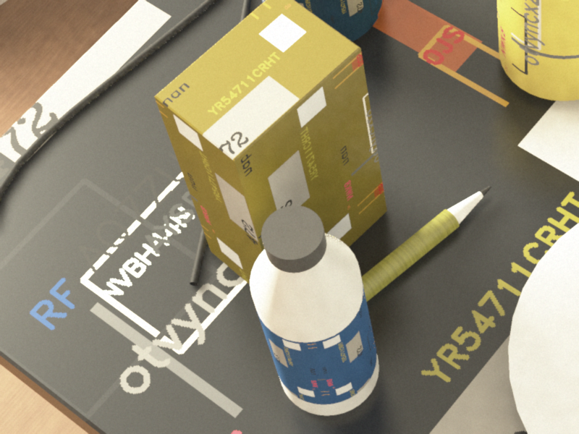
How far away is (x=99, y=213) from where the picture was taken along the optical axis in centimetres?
95.0

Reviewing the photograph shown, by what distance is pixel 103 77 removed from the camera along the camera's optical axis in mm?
1003

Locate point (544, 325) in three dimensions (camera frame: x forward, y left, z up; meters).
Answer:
(0.856, -0.140, -0.059)

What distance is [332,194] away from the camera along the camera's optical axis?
0.86 meters

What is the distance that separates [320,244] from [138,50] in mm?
316

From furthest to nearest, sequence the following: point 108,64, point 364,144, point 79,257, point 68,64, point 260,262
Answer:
1. point 68,64
2. point 108,64
3. point 79,257
4. point 364,144
5. point 260,262

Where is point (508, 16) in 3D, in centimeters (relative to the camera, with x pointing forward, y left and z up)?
(90.0, -12.6, 11.6)

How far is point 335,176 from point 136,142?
0.17 meters

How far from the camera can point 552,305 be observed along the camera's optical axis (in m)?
0.86

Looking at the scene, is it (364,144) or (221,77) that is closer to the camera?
(221,77)

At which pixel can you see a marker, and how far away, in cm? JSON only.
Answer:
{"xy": [417, 245], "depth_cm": 89.4}

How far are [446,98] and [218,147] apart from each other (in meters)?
0.24

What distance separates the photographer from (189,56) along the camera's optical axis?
100.2 cm

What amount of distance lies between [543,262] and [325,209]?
126mm

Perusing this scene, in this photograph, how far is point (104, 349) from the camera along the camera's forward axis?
2.957 feet

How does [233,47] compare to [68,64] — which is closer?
[233,47]

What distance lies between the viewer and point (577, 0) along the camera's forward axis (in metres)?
0.86

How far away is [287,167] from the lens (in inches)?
31.62
